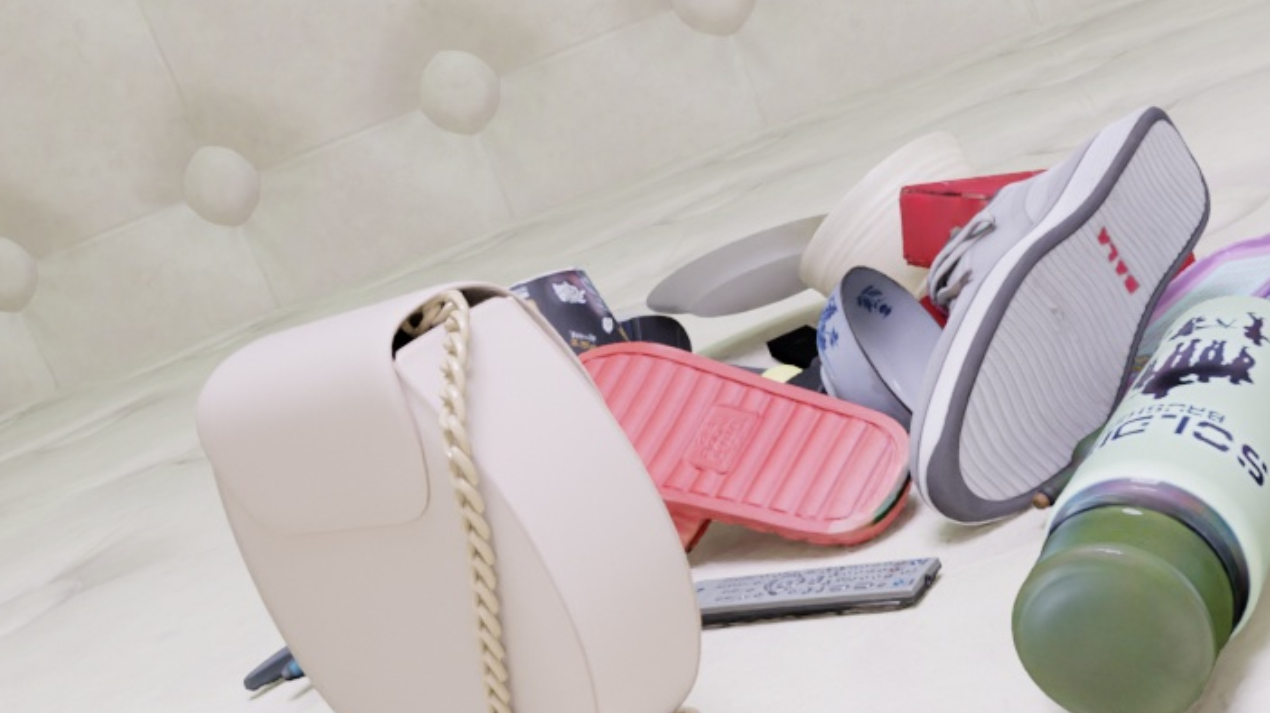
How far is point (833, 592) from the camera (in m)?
0.747
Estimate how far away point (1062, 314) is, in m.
0.783
